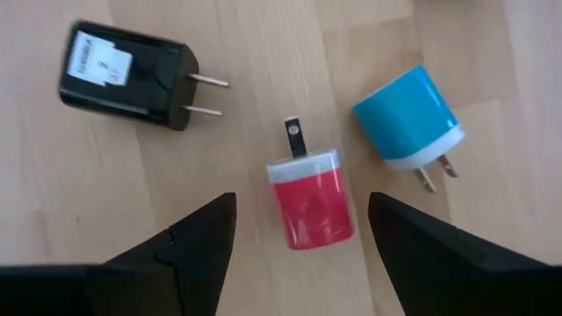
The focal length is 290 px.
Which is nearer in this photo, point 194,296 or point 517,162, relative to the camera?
point 194,296

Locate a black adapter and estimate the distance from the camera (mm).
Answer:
(126, 75), 96 mm

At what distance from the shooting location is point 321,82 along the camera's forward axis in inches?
5.29

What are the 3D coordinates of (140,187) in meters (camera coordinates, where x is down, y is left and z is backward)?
(0.014, 0.063, -0.128)

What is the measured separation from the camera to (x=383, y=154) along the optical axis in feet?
0.402

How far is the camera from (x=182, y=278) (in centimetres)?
6.1

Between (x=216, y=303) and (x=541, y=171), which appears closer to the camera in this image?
(x=216, y=303)

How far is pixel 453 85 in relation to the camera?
0.140m

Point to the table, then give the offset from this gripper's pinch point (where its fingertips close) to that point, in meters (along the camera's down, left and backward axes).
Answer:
(105, 167), offset (-0.014, 0.088, -0.018)

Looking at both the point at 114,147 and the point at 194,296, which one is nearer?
the point at 194,296

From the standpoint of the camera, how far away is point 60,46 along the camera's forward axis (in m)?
0.124

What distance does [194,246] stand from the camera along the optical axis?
67 mm

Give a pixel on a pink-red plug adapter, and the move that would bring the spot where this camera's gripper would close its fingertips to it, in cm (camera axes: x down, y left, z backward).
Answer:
(310, 197), offset (-0.3, -0.1, 0.2)

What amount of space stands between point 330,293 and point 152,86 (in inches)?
4.73

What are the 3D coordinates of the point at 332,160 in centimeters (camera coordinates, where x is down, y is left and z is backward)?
(0.1, -2.0, -10.7)

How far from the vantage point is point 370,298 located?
0.456 feet

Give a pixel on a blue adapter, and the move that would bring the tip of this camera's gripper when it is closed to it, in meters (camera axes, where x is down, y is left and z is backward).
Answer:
[408,118], offset (-0.033, -0.040, -0.001)

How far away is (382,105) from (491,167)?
7.7 cm

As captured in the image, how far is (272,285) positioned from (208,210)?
0.067 meters

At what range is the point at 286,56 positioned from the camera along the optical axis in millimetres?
133

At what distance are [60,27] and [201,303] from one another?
0.132 m
